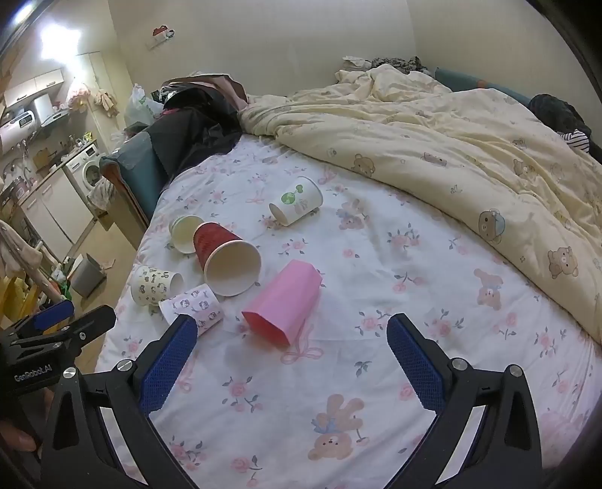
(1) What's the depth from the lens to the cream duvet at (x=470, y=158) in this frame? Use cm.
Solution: The camera is 36 cm from the cream duvet at (x=470, y=158).
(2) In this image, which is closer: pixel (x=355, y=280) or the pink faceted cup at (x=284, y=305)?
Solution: It's the pink faceted cup at (x=284, y=305).
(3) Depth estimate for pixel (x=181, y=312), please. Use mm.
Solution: About 254 mm from the camera.
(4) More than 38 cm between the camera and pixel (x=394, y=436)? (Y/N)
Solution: N
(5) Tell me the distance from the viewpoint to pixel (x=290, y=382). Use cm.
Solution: Maybe 23 cm.
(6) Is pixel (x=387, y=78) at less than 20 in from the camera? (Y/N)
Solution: N
